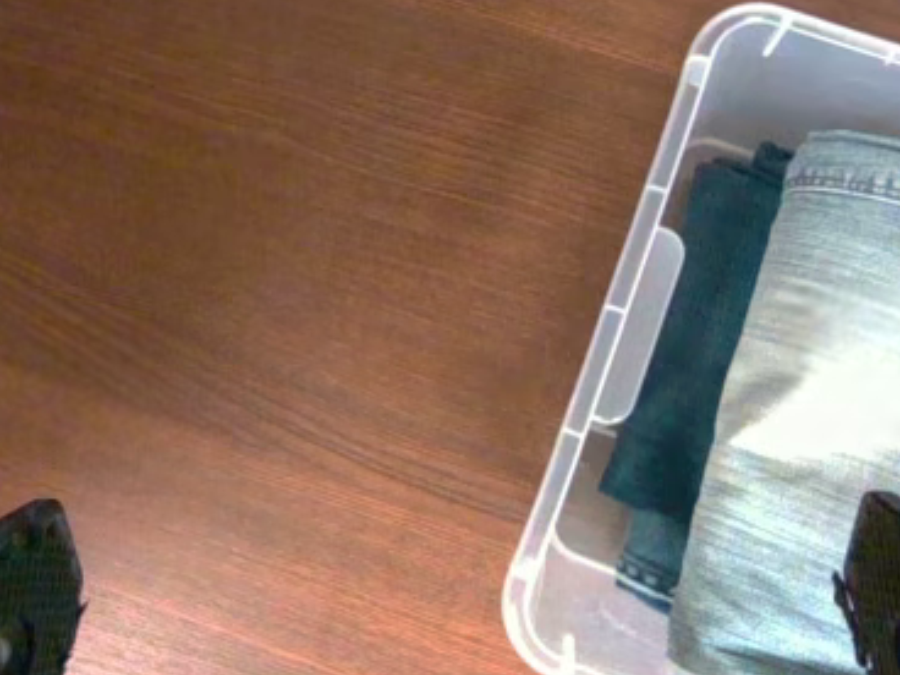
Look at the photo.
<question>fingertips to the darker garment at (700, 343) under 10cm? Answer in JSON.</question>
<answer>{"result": false}</answer>
